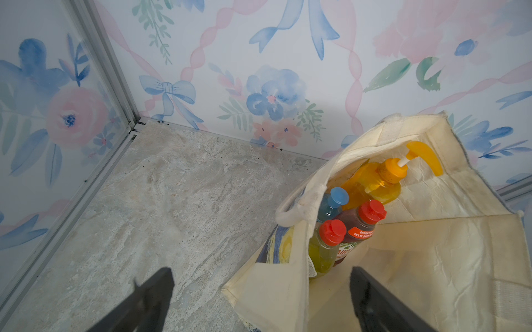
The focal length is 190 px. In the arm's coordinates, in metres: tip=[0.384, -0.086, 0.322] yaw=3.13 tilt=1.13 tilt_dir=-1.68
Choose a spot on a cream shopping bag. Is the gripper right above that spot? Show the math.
Cream shopping bag: at (432, 258)
Going straight down, the gripper lands at: (228, 306)
Offset right in the image ≈ 0.295 m
Offset up in the image ≈ 0.051 m
Image right, in the arm's axes = (cos(yaw), sin(yaw)) = (cos(3.13), sin(3.13)) = (-1.000, 0.012)
Image up, in the arm's axes = (-sin(yaw), cos(yaw)) = (-0.012, -1.000)
Move = offset right * image right + offset up * image up = 0.295 * (-1.000, 0.012) + 0.051 * (-0.012, -1.000) = (-0.296, -0.047) m
Target = tip + move = (0.384, -0.086) + (-0.296, -0.047) = (0.088, -0.133) m
Distance to move = sqrt((-0.296)^2 + (-0.047)^2) = 0.300 m
Lined up (within 0.02 m)? 0.300 >= 0.02, so no
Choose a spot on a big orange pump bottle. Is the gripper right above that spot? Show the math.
Big orange pump bottle: at (374, 178)
Going straight down, the gripper lands at: (228, 306)
Offset right in the image ≈ 0.214 m
Offset up in the image ≈ 0.158 m
Image right, in the arm's axes = (cos(yaw), sin(yaw)) = (cos(3.13), sin(3.13)) = (-1.000, 0.012)
Image up, in the arm's axes = (-sin(yaw), cos(yaw)) = (-0.012, -1.000)
Move = offset right * image right + offset up * image up = 0.214 * (-1.000, 0.012) + 0.158 * (-0.012, -1.000) = (-0.216, -0.155) m
Target = tip + move = (0.384, -0.086) + (-0.216, -0.155) = (0.168, -0.241) m
Distance to move = sqrt((-0.216)^2 + (-0.155)^2) = 0.266 m
Lined up (within 0.02 m)? 0.266 >= 0.02, so no
